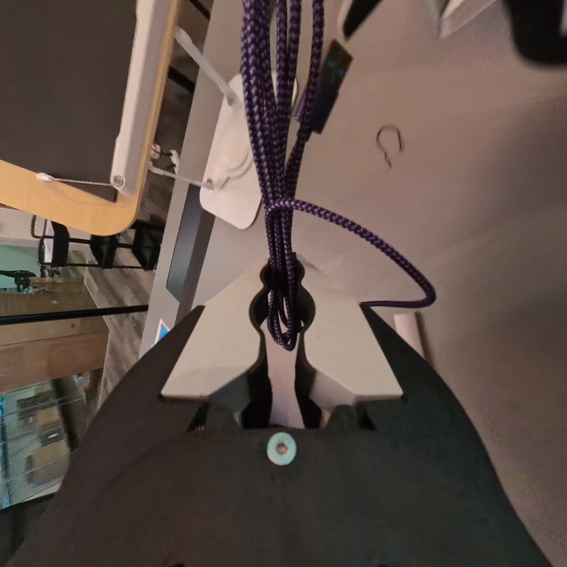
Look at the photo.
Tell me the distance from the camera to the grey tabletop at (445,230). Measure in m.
0.222
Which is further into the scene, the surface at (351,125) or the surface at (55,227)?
surface at (55,227)
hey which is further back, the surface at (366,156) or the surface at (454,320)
surface at (366,156)
